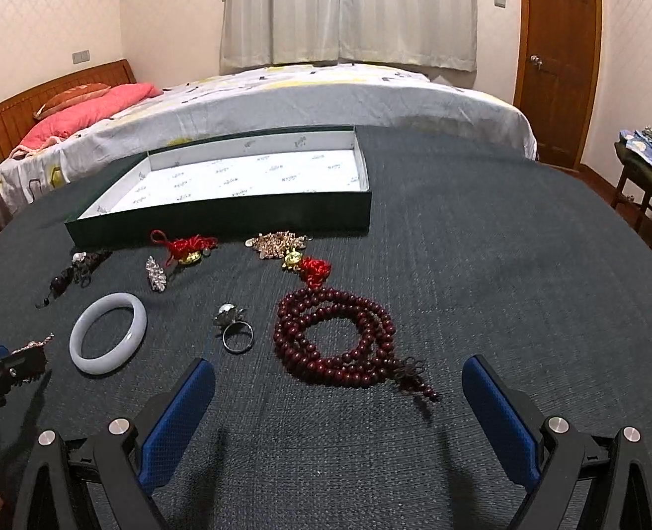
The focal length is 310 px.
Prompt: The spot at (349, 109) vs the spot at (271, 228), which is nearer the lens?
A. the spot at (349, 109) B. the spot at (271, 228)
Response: B

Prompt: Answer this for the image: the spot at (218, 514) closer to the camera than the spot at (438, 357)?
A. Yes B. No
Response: A

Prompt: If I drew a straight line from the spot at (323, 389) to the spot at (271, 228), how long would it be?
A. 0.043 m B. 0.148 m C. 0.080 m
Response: B

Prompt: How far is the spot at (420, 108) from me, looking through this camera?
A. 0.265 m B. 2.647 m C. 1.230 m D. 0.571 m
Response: D

